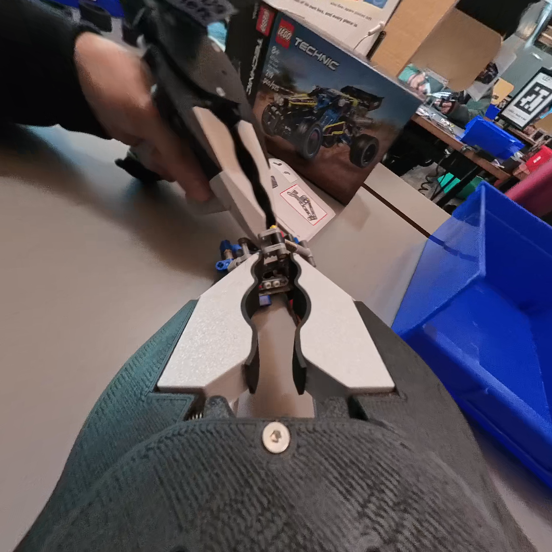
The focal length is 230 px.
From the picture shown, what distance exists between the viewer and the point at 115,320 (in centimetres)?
14.8

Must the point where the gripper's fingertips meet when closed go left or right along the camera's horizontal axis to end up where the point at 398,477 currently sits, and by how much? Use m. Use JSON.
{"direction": "right", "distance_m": 0.023}

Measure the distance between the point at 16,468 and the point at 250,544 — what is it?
0.435 ft

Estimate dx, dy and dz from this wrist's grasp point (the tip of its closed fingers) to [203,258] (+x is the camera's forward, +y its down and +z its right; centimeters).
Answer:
(4.9, -0.1, -6.4)

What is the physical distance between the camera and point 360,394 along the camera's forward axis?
62 mm

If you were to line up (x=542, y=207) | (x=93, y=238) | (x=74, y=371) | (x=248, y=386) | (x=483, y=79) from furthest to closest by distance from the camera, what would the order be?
(x=483, y=79) > (x=542, y=207) > (x=93, y=238) > (x=74, y=371) > (x=248, y=386)

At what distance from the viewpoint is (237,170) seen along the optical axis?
16.4cm

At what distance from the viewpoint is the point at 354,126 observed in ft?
0.940

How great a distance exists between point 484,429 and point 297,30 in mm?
449

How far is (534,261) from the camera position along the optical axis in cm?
33.0

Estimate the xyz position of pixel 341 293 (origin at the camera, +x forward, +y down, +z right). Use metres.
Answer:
(0.098, 0.008, 0.027)

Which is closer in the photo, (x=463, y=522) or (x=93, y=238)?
(x=463, y=522)

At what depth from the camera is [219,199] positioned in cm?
16.6

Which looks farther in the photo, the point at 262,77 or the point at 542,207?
the point at 542,207

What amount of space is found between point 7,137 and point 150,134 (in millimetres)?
149

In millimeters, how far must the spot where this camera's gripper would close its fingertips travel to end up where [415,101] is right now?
248

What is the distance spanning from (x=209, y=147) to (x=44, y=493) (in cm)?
19.1

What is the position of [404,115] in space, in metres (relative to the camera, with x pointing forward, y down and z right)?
(0.260, -0.180, 0.144)

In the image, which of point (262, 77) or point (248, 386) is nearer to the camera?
point (248, 386)

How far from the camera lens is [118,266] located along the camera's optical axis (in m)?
0.170

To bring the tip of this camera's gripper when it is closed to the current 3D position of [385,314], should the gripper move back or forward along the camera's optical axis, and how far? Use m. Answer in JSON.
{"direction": "forward", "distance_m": 0.093}

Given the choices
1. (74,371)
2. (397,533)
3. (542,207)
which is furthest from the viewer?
(542,207)

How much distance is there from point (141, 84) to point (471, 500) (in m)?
0.237

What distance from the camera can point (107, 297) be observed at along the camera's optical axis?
15.5 cm

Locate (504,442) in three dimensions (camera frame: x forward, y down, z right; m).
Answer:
(0.182, 0.131, 0.179)

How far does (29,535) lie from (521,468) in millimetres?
320

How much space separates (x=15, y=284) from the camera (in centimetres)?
14.0
